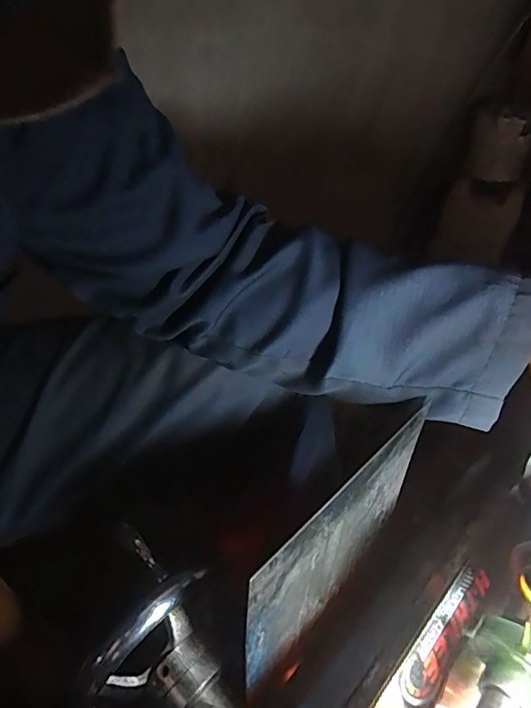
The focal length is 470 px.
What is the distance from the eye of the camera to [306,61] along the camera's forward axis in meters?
1.41

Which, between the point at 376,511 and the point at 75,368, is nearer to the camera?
the point at 376,511

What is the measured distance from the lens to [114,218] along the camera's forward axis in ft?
0.91

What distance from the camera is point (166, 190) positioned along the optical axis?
0.940 feet

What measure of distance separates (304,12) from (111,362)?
1280 millimetres

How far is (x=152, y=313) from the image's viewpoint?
0.34 meters

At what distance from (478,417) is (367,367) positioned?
0.08m

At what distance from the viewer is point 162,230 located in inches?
11.46

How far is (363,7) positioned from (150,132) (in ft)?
3.98

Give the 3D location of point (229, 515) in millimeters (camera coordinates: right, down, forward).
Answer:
(-35, 157, 462)

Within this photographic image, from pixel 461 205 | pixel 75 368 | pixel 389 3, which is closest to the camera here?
pixel 75 368

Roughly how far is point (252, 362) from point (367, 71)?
1.45 meters

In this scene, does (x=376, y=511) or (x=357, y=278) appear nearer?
(x=357, y=278)

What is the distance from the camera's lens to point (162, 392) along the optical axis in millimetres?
398

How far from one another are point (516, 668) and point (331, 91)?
66.46 inches

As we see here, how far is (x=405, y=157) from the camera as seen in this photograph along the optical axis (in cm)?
171.4

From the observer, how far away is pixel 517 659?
0.701 feet

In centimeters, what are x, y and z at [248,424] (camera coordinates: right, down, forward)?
(-1.7, 6.7, 45.6)

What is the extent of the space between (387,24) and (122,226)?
131.2 cm

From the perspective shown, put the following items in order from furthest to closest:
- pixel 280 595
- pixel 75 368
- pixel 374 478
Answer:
1. pixel 75 368
2. pixel 374 478
3. pixel 280 595

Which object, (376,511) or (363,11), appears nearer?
(376,511)

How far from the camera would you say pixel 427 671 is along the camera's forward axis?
0.25 metres

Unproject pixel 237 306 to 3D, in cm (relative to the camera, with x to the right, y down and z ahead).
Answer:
(-2.0, -3.4, 33.1)
